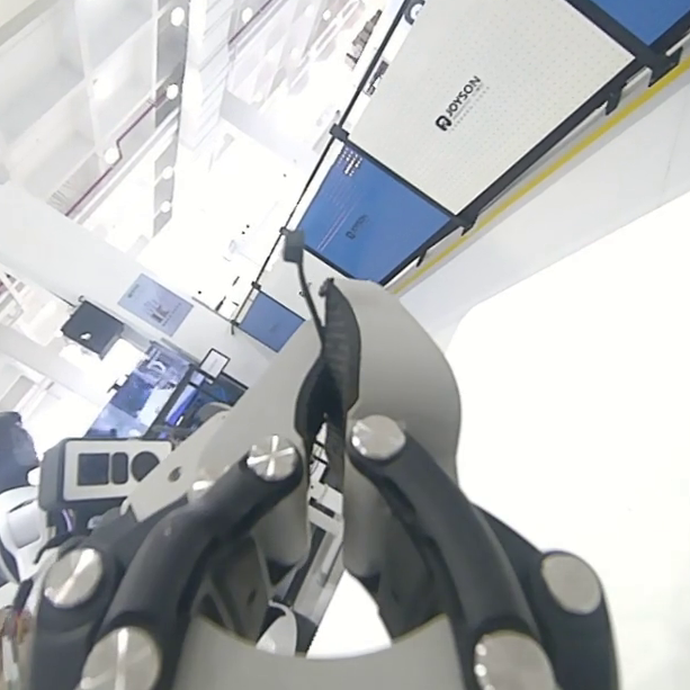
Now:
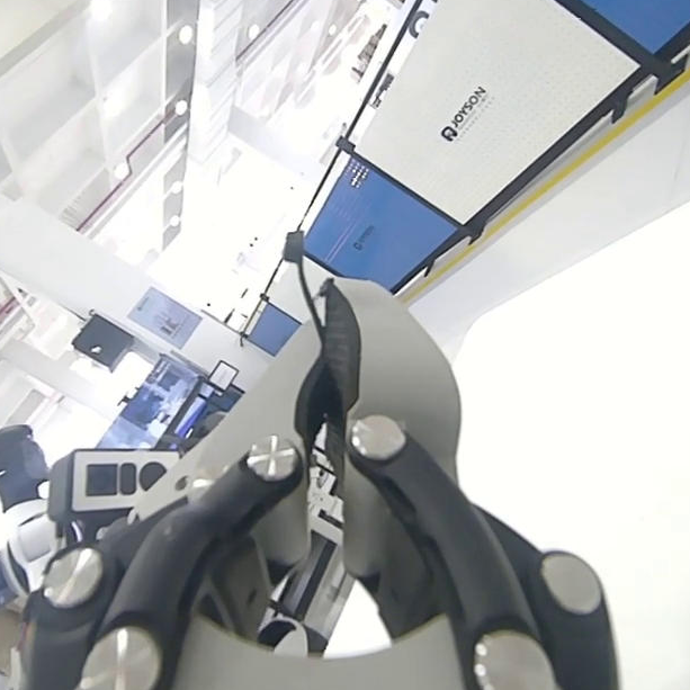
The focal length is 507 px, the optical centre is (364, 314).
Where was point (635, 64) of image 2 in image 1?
[630, 56]
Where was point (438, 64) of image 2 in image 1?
[433, 52]
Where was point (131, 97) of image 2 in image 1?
[121, 79]
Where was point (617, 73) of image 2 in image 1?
[612, 65]
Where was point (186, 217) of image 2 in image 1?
[177, 203]
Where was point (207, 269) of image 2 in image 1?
[198, 256]
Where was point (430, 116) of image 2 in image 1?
[424, 105]
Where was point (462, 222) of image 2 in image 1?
[454, 212]
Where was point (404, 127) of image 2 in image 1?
[398, 116]
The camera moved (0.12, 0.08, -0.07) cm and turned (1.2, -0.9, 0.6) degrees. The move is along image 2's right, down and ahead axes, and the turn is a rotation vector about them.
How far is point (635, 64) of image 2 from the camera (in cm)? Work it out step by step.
Match in image 1: (630, 56)
Lens distortion: small
Corrected for the turn = (630, 56) rotated by (-1.2, 0.9, -0.6) degrees = (635, 64)
Parallax in x = 635 - 635 = 0 px, too small to triangulate
Depth ≈ 199.0 cm
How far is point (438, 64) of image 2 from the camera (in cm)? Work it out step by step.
Match in image 1: (433, 52)
Lens distortion: small
Corrected for the turn = (433, 52) rotated by (-1.2, 0.9, -0.6) degrees = (438, 64)
Parallax in x = 438 - 438 = 0 px, too small to triangulate
Depth ≈ 228.3 cm
